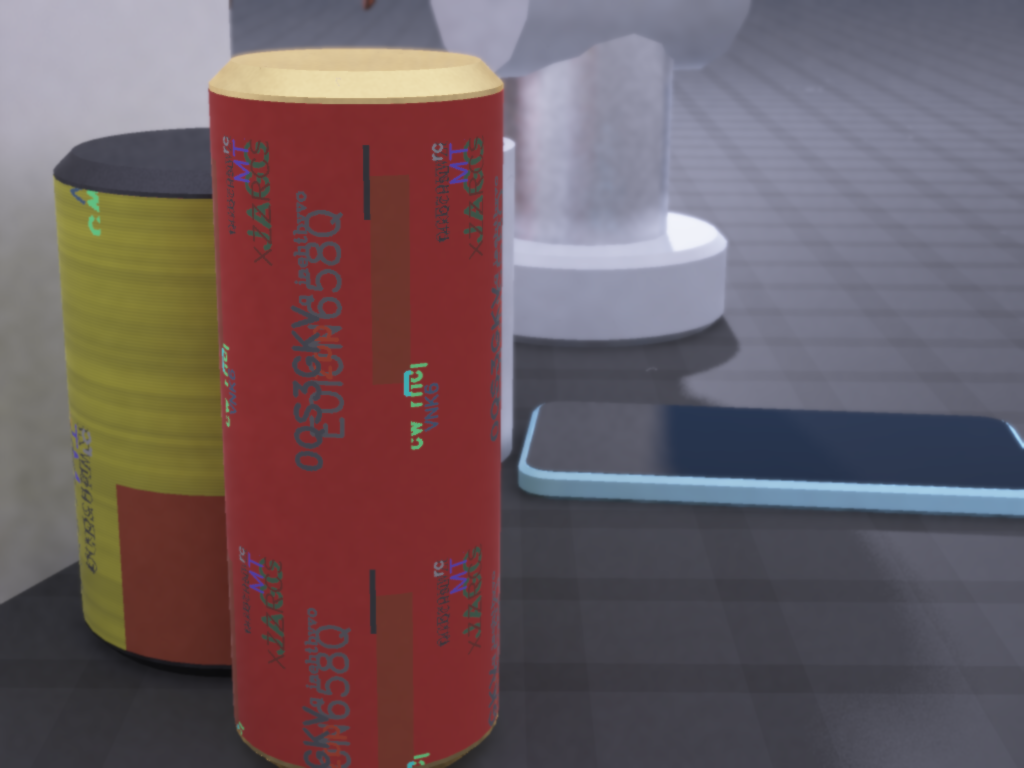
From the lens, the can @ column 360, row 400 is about 28.8 cm away.
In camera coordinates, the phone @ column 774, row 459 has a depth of 47.5 cm.
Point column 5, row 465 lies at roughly 38.8 cm from the camera.
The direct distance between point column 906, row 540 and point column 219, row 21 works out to 23.2 cm.
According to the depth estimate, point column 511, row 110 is 63.7 cm from the camera.
